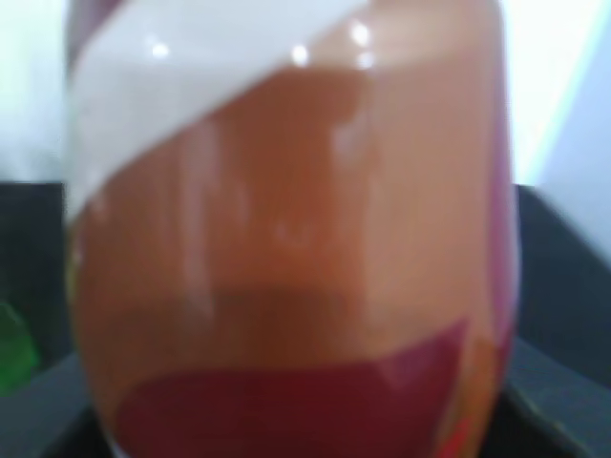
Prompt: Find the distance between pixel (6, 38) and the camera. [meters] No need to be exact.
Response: About 0.35 m

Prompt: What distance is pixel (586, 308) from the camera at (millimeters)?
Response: About 259 mm

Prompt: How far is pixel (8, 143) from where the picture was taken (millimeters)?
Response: About 351 mm

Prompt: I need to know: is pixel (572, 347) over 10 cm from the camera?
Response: Yes

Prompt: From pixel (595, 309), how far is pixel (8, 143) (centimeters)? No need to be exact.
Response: About 40 cm

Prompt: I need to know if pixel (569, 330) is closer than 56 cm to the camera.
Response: Yes

